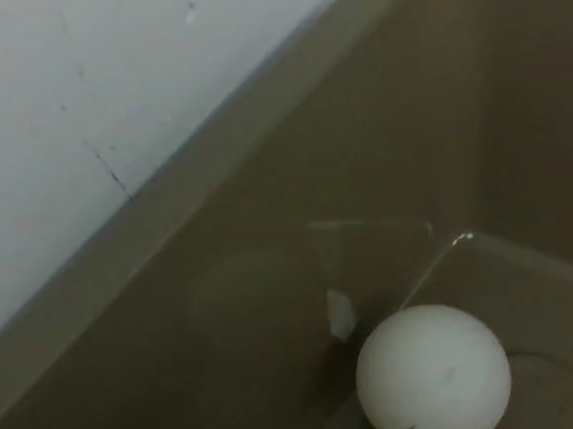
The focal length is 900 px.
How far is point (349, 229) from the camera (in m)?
0.26
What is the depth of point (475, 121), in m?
0.26
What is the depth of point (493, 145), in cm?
26.7
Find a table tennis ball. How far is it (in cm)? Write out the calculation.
Pixel: (431, 373)
Edge pixels: (358, 364), (509, 388)
Span in the image = √((509 - 358)² + (388 - 364)²) = 153 px
Physical span ≈ 4.0 cm
Depth = focal length × physical span / span in the image = 900 × 4.0 / 153 = 23.5 cm
